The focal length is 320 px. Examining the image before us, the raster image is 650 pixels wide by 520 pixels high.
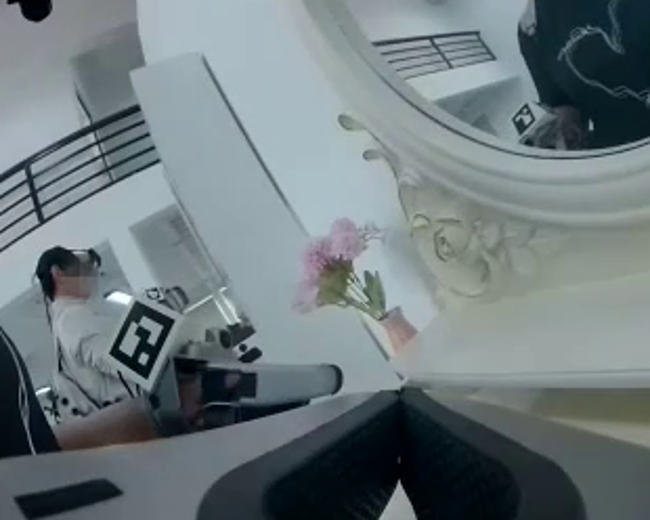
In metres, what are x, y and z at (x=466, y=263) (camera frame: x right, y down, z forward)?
(0.169, 0.006, 0.355)

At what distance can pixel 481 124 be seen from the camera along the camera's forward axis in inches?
11.16

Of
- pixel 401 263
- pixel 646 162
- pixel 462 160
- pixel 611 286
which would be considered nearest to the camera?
pixel 646 162

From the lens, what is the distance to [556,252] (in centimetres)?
24.9

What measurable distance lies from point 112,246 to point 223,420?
3.12m

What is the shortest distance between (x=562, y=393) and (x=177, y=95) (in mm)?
1220

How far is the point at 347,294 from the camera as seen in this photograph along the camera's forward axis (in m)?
0.50

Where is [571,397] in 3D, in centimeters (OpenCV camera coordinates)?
(24.0, 14.7, 24.8)

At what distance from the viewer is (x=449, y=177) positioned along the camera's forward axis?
0.996 feet

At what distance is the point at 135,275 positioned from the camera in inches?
107.89

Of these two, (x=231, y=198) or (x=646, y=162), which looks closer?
(x=646, y=162)

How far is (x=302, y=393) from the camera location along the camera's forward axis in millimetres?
245

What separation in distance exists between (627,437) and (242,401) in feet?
1.01

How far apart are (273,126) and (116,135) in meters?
3.35

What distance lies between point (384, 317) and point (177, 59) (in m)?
1.11

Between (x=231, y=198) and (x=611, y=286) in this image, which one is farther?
(x=231, y=198)

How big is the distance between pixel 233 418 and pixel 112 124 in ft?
13.13

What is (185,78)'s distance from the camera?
971mm

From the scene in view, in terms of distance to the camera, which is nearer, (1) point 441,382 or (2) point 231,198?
(1) point 441,382

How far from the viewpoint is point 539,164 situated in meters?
0.23

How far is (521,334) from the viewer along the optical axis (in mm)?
264

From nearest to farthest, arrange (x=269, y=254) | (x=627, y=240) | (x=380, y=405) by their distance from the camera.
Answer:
(x=380, y=405)
(x=627, y=240)
(x=269, y=254)

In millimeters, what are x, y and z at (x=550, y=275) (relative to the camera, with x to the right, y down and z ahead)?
(223, 20, 267)
